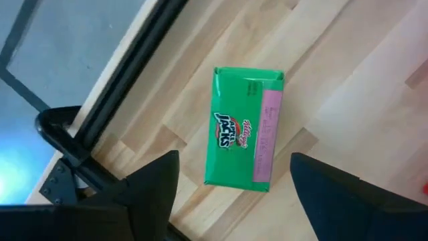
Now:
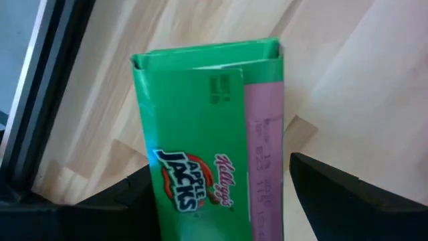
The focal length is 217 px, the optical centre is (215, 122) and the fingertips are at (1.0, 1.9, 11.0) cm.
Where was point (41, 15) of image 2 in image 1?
[141, 21]
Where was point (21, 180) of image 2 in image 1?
[89, 144]
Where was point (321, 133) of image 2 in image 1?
[320, 143]
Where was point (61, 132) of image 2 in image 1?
[123, 113]
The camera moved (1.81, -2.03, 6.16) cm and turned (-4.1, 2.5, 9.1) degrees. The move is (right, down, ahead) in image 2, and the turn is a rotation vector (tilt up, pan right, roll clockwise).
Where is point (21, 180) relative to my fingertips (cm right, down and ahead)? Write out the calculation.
In image 1: (89, 144)
Lens distortion: small
Corrected for the turn = (89, 144) rotated by (4.1, -2.5, -9.1) degrees = (81, 150)
Shift in x = 81 - 21 = 60 px
Pixels from centre = 81 - 215 = -134 px
Depth = (focal length × move right - pixels from centre × move ahead) / shift = (217 × 1.81 - (-134) × 6.16) / 60 = (392.77 - (-825.44)) / 60 = 1218.21 / 60 = 20.3 cm
Right of the camera ≈ -18.5 cm
Down from the camera ≈ 5.5 cm
From the fingertips = (right, down, depth) - fingertips = (-18.5, 5.5, 20.3) - (1.0, 1.9, 11.0) = (-19.5, 3.6, 9.3) cm
Would the fingertips close on that exact spot? no
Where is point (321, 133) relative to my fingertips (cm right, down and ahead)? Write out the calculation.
In image 1: (320, 143)
Lens distortion: small
Corrected for the turn = (320, 143) rotated by (4.1, -2.5, -9.1) degrees = (309, 111)
Shift in y = 111 - 133 = -22 px
Pixels from centre = 111 - 122 = -11 px
Depth = (focal length × move down - pixels from centre × move ahead) / shift = (217 × (-2.03) - (-11) × 6.16) / (-22) = (-440.51 - (-67.76)) / (-22) = -372.75 / (-22) = 16.9 cm
Right of the camera = (x - centre x) × depth / focal length = (321 - 215) × 16.9 / 217 = 8.3 cm
Down from the camera = (y - centre y) × depth / focal length = (133 - 122) × 16.9 / 217 = 0.9 cm
From the fingertips = (right, down, depth) - fingertips = (8.3, 0.9, 16.9) - (1.0, 1.9, 11.0) = (7.3, -1.0, 5.9) cm
Would the fingertips close on that exact spot? no
